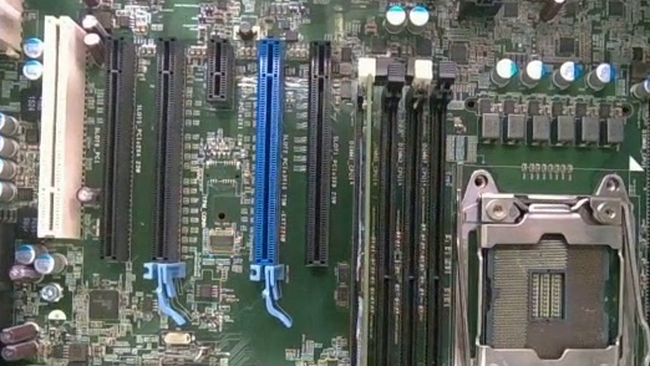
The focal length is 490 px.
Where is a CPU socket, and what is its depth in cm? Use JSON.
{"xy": [549, 314], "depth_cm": 20.4}
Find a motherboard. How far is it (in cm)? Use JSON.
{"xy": [427, 188], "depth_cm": 20.5}
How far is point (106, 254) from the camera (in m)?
0.193
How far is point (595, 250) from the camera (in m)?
0.204
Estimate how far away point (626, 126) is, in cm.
20.9
